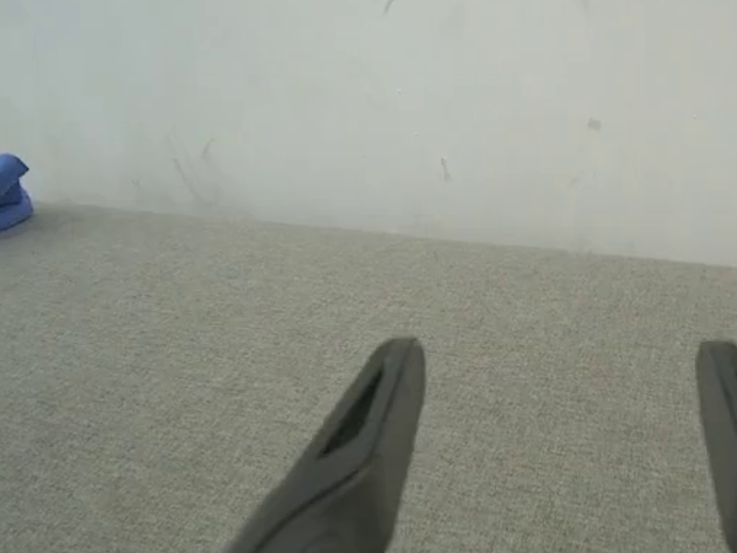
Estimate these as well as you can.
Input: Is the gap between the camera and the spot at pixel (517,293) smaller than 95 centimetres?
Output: yep
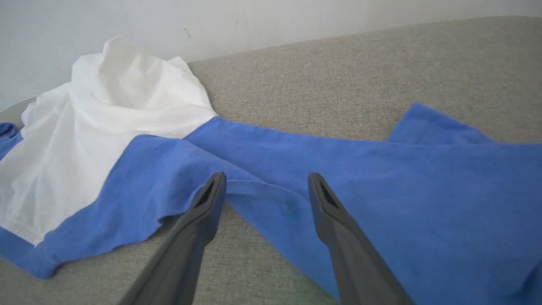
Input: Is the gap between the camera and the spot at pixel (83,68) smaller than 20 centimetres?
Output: nope
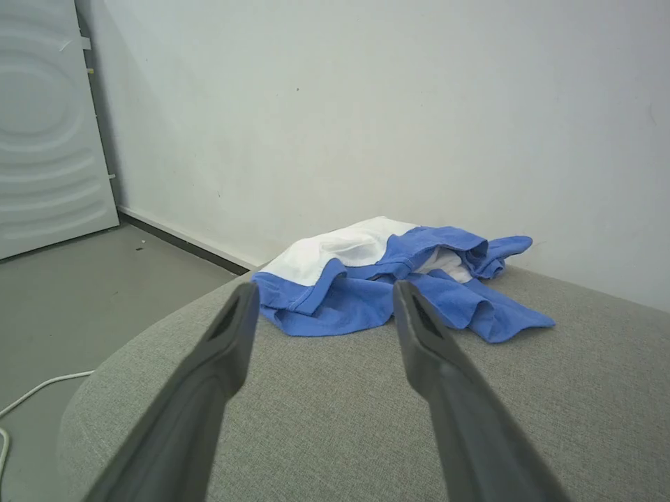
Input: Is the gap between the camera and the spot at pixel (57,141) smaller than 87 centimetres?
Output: nope
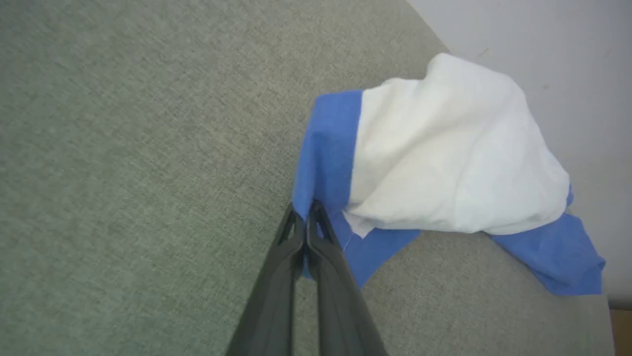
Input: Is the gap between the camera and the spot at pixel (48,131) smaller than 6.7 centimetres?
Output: nope
